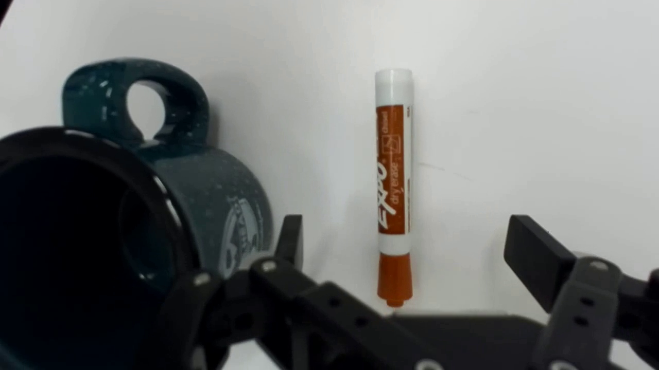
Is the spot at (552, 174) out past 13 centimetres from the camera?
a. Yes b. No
a
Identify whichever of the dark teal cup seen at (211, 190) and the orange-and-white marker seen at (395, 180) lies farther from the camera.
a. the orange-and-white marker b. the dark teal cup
a
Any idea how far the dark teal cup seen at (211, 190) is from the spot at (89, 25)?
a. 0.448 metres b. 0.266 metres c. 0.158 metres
c
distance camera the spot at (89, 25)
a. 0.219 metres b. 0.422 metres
a
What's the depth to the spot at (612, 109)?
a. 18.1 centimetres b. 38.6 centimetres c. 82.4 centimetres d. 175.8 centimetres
a
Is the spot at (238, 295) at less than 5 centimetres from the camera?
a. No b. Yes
a
